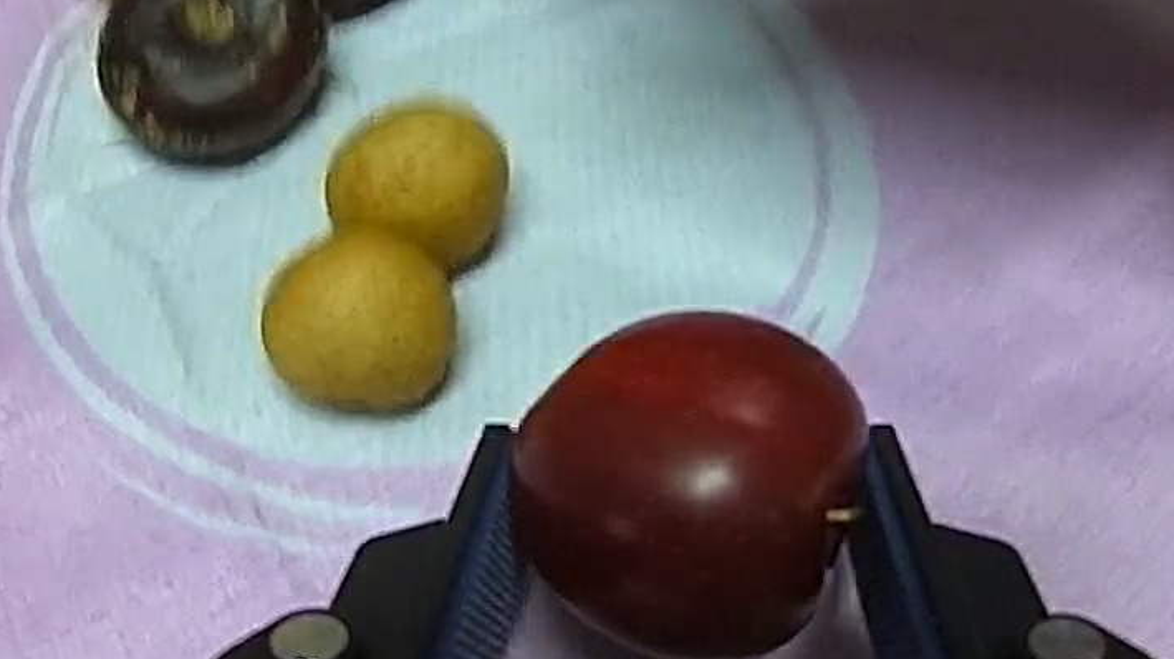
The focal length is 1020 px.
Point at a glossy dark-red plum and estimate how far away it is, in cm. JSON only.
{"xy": [689, 482], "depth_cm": 10.1}
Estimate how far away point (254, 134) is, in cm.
16.1
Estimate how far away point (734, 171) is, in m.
0.177
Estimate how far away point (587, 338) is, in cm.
15.2
